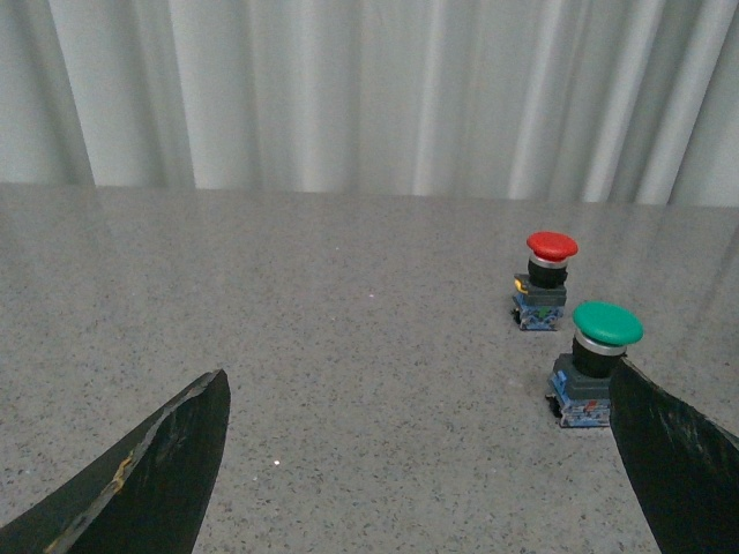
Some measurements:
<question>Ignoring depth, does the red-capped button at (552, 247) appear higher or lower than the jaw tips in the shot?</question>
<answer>Higher</answer>
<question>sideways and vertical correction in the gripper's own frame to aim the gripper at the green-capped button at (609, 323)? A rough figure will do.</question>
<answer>Right 13 cm, down 8 cm</answer>
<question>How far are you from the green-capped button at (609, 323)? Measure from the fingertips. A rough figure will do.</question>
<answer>20 cm</answer>
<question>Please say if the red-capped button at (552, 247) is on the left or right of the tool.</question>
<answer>Right</answer>
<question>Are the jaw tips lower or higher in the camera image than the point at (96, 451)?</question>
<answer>Higher</answer>
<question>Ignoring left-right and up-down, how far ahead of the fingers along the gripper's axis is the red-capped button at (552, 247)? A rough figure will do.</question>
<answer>24 cm</answer>
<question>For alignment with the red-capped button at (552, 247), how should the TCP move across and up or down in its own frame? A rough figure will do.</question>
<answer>Right 13 cm, down 8 cm</answer>
